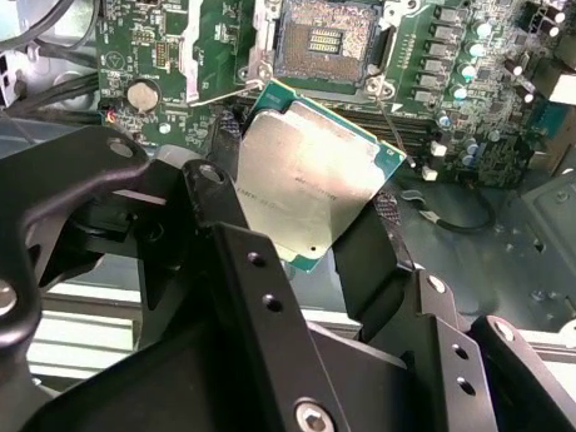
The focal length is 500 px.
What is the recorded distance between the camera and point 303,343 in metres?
0.08

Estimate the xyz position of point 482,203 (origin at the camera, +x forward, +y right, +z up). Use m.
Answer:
(0.350, 0.135, 0.009)

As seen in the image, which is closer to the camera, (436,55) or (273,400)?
(273,400)

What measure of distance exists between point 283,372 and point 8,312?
0.04 metres

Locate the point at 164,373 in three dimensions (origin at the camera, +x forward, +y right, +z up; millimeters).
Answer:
(69, -17, -22)

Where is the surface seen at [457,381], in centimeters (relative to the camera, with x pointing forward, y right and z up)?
(8.7, 2.9, -2.9)

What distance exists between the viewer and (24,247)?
0.237 feet

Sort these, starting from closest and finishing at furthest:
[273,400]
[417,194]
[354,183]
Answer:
[273,400] → [354,183] → [417,194]

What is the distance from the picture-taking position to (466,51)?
311 millimetres

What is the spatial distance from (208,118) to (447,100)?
161 mm

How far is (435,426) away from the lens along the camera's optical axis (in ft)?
0.25

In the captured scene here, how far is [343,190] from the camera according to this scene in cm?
14.4

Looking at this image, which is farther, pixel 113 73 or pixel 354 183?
pixel 113 73

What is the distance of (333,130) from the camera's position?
139 mm

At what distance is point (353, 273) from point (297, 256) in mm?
20

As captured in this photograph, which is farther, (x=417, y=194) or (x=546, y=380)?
(x=417, y=194)

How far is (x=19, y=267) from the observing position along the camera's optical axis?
0.225 ft

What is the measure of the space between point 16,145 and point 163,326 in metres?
0.29

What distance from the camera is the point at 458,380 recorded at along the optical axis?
8.8 centimetres

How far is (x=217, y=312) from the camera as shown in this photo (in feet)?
0.27

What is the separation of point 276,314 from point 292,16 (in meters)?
0.26

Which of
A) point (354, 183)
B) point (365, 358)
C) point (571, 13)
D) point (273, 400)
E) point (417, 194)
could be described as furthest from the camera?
point (417, 194)
